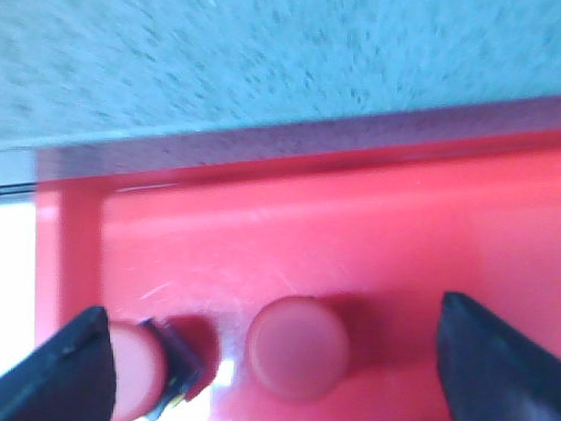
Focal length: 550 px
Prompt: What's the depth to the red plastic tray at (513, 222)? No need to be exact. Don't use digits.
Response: Two hundred seventy-nine millimetres

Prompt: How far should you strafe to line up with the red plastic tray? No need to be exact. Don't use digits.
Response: Right: one hundred nineteen millimetres

